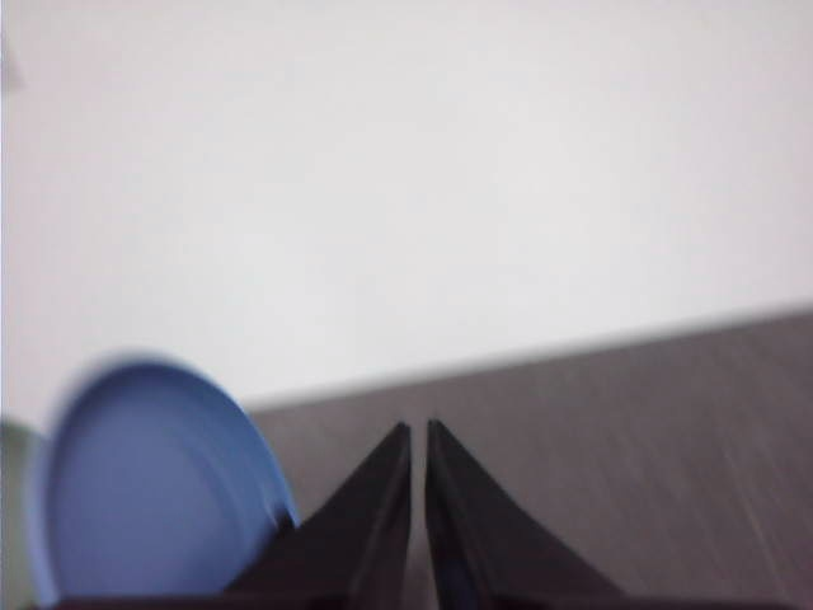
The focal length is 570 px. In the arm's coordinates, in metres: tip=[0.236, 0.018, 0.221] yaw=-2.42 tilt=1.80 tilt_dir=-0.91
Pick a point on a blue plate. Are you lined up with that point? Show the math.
Blue plate: at (154, 483)
Going straight down, the gripper lands: below the picture
Error right in the picture ≈ -0.171 m
Error up in the picture ≈ 0.199 m
Picture right, in the arm's axes = (cos(yaw), sin(yaw)) = (cos(-2.42), sin(-2.42)) = (-0.751, -0.661)
Picture up, in the arm's axes = (-sin(yaw), cos(yaw)) = (0.661, -0.751)
Move = error right * picture right + error up * picture up = -0.171 * (-0.751, -0.661) + 0.199 * (0.661, -0.751) = (0.260, -0.036) m
Goal = tip + move = (0.236, 0.018) + (0.260, -0.036) = (0.496, -0.018) m
Length of the move = sqrt(0.260^2 + (-0.036)^2) = 0.262 m
Lined up (within 0.02 m)? 0.262 >= 0.02, so no
